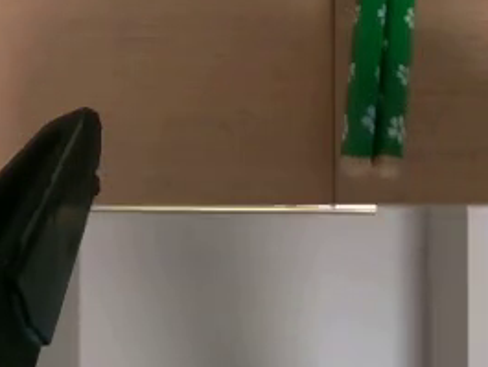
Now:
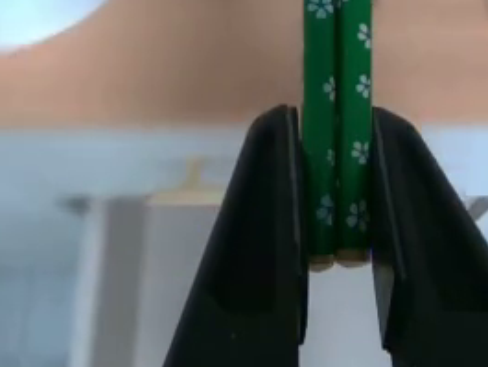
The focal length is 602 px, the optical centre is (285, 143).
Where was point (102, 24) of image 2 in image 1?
out of view
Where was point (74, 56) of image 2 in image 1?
out of view
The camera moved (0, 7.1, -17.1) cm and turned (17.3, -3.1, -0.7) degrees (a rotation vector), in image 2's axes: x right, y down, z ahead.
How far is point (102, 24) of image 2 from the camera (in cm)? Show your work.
In image 1: out of view, so can't triangulate
Depth ~ 34.4 cm
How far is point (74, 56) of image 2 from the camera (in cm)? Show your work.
In image 1: out of view, so can't triangulate
Depth ~ 33.8 cm
